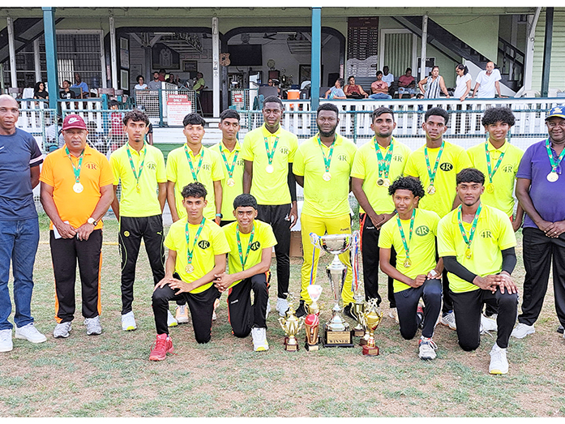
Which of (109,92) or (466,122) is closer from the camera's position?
(466,122)

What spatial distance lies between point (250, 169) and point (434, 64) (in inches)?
435

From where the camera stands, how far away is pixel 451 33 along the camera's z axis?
14168 mm

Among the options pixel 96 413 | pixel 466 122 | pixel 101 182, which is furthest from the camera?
pixel 466 122

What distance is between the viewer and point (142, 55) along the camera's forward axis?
56.3ft

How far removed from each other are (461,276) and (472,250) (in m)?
0.24

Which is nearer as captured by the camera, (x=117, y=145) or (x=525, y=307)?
(x=525, y=307)

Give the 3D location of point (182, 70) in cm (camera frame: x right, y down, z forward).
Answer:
(-363, -517, 1952)

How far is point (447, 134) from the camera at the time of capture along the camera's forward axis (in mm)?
11385

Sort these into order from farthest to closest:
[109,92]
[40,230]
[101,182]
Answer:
1. [109,92]
2. [40,230]
3. [101,182]

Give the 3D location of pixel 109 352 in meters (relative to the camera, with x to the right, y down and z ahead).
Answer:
(-1.44, 1.17, 4.49)

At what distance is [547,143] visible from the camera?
4.62 metres

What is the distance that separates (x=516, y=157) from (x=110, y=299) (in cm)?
447

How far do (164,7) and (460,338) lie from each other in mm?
12875

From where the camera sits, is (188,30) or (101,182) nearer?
(101,182)

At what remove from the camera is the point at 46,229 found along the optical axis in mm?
9864

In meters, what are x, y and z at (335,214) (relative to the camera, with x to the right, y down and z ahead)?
(0.50, 0.02, 5.06)

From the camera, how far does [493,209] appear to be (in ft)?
14.2

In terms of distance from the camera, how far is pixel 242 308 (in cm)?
481

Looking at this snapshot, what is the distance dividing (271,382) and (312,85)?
817cm

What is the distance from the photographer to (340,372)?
13.3ft

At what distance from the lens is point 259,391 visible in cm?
374

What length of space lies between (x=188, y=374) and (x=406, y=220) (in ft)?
7.26
